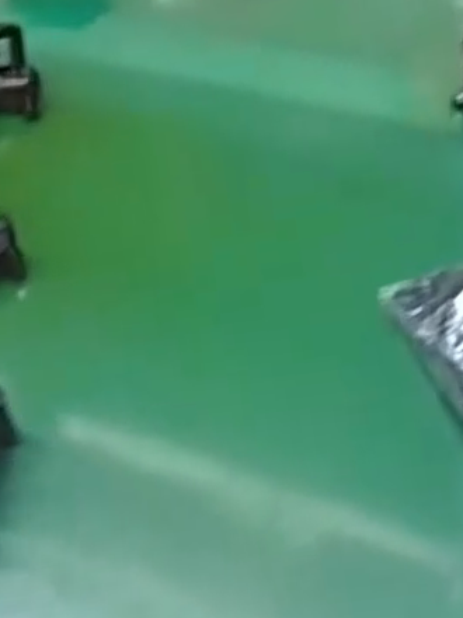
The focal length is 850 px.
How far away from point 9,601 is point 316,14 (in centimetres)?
77.9

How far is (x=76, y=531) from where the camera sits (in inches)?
40.97

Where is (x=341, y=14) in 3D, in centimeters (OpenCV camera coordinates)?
(13.6, -36.3, 101.2)

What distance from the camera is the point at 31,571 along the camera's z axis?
1.015 metres

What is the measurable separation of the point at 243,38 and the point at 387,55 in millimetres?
181

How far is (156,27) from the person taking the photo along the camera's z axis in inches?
39.61

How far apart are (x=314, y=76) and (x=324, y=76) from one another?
0.012 m

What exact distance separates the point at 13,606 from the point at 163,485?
0.212 metres

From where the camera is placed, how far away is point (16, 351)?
981 millimetres

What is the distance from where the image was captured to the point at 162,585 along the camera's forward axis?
3.484ft

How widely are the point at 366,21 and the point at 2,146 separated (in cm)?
50.0

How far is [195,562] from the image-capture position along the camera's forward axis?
1.063m

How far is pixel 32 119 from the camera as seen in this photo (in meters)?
0.752

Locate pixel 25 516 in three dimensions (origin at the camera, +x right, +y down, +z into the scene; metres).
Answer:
(-0.238, 0.238, 1.014)

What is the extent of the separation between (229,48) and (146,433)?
48.3 centimetres

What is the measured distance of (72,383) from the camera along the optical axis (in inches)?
39.29

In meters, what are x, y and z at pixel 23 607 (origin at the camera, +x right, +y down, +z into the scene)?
(-0.238, 0.339, 1.011)

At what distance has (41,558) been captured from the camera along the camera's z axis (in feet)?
3.359
